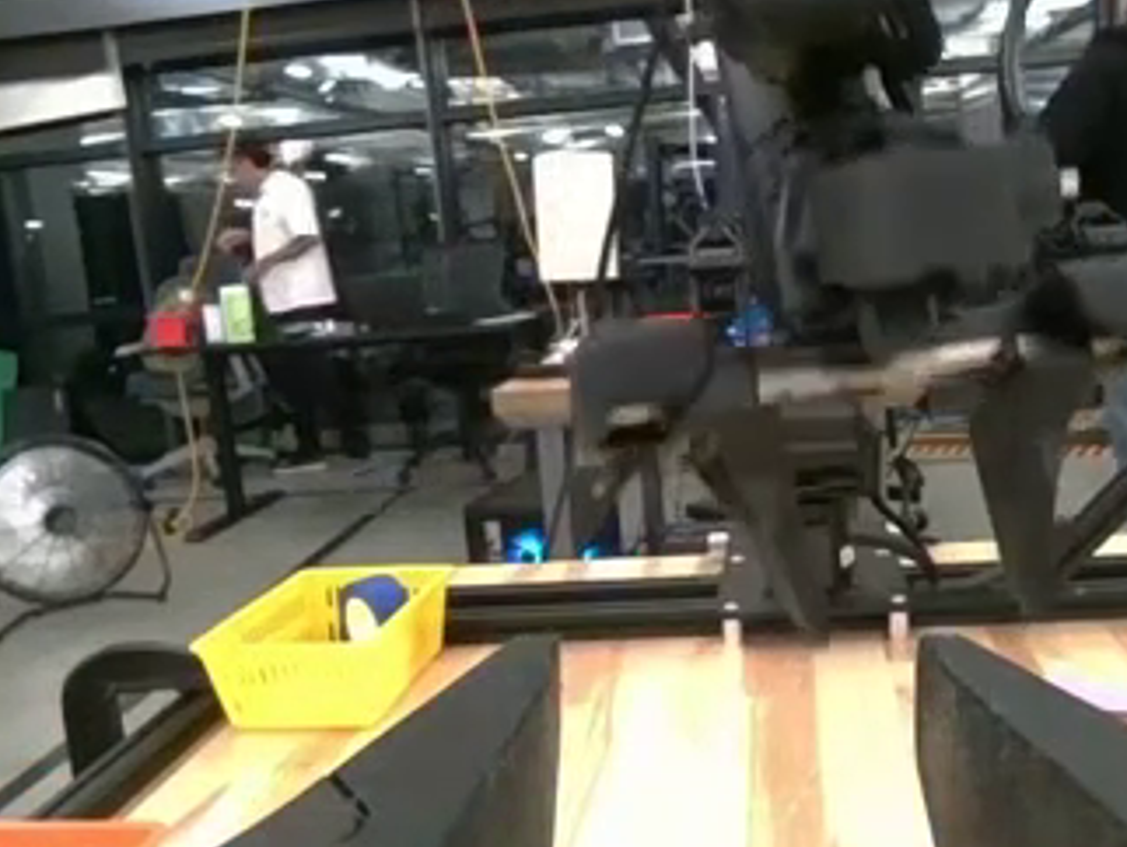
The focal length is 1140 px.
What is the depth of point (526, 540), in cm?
264.6
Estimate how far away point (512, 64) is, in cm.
474.6
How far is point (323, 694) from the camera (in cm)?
65.3
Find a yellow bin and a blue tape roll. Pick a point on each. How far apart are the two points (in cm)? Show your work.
Yellow bin: pixel (302, 680), depth ≈ 65.1 cm
Blue tape roll: pixel (372, 596), depth ≈ 73.4 cm
Offset across the image ≈ 4.5 cm
Depth offset = 73.4 - 65.1 = 8.3 cm
Straight-line distance = √(offset across the image² + depth offset²) = √(4.5² + 8.3²) = 9.4 cm
